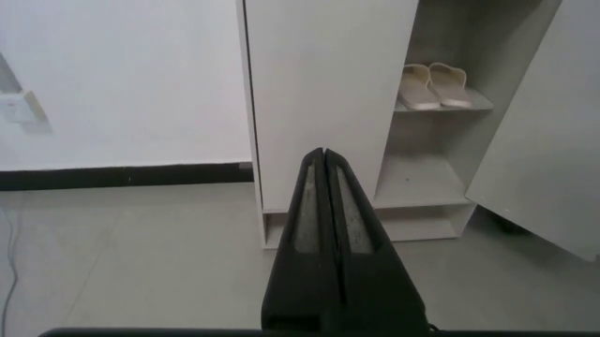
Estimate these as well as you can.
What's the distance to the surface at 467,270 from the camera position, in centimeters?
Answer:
69.2 cm
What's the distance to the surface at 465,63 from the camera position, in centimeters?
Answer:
67.1 cm
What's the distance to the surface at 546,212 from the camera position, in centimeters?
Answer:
55.2 cm
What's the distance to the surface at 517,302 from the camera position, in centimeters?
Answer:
63.8 cm
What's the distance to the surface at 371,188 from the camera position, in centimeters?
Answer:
60.2 cm
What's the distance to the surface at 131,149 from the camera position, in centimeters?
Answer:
79.3 cm
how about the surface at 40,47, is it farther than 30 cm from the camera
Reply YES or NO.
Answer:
YES
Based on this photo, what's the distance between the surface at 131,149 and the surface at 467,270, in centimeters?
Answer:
87.1 cm
